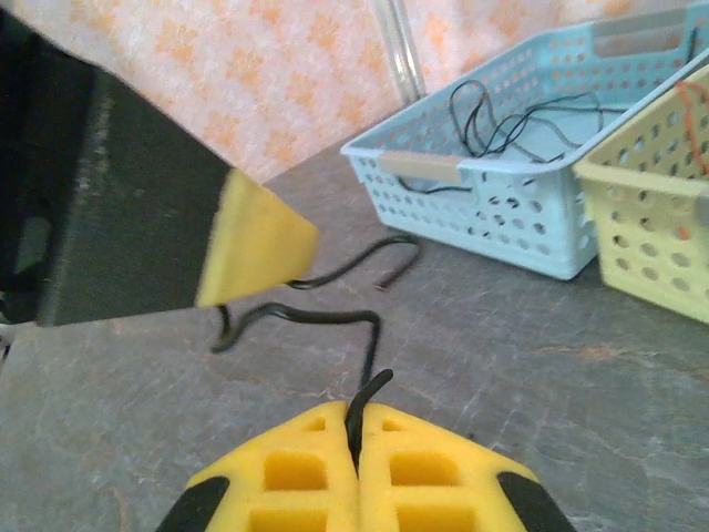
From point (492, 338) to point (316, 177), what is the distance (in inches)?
15.98

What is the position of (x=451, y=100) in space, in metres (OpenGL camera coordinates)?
(0.090, 0.158, -0.421)

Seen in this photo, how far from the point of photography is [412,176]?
0.299m

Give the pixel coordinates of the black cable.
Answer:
(321,316)

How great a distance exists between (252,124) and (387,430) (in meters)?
0.650

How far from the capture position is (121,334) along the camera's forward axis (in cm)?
42.4

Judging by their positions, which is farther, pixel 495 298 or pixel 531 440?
pixel 495 298

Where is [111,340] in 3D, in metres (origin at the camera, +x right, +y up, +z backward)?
(-0.241, -0.076, -0.419)

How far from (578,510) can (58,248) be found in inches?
7.58

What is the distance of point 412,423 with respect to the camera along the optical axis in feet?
0.262

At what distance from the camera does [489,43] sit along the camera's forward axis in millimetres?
597

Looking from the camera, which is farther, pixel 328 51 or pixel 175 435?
pixel 328 51

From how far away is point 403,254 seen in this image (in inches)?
14.18

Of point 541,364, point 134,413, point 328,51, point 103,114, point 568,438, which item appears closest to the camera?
point 103,114

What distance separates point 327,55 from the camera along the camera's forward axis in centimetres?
68.4

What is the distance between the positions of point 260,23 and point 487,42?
0.324 meters

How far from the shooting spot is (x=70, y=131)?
0.078 metres

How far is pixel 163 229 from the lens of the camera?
0.088 metres
